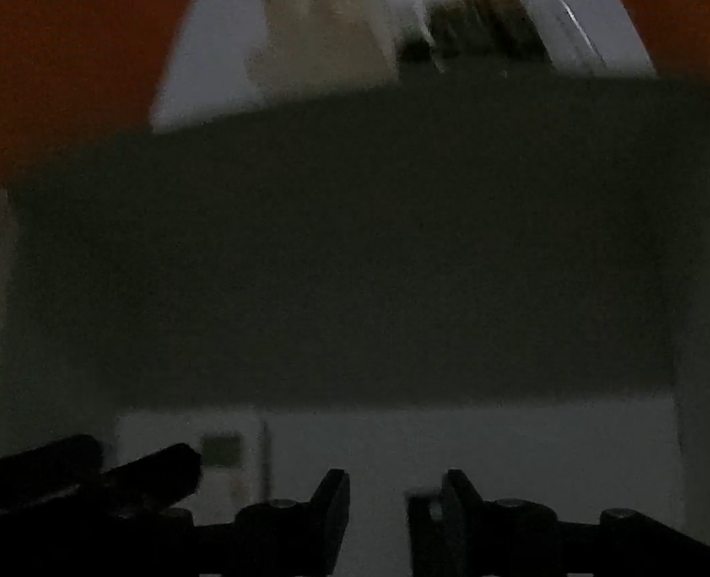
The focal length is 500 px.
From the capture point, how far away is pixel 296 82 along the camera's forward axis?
292 millimetres

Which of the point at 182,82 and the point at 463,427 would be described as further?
the point at 182,82

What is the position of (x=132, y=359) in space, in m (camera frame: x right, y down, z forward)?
(-0.134, 0.038, 0.278)

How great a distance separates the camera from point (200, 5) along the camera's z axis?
38.9cm

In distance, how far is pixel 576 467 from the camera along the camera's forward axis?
216 mm

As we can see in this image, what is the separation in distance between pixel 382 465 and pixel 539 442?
7.9 cm

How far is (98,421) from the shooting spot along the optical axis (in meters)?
0.259

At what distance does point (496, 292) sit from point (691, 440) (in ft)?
0.427

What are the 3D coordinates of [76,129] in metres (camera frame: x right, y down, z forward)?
(-0.247, -0.150, 0.382)

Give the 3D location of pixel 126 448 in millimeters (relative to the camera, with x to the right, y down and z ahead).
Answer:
(-134, 86, 258)

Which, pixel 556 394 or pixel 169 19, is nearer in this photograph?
pixel 556 394

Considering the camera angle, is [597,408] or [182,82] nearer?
[597,408]

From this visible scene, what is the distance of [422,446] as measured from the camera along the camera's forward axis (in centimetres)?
23.4

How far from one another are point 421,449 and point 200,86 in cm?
27.8

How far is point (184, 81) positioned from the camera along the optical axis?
32.9 centimetres

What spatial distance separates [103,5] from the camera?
49.7cm

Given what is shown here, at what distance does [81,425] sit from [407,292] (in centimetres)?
20.1

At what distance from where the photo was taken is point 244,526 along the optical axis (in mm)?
84

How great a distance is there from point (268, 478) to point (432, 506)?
0.084 meters

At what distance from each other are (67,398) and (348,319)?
16.7cm

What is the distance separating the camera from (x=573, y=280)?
0.255m
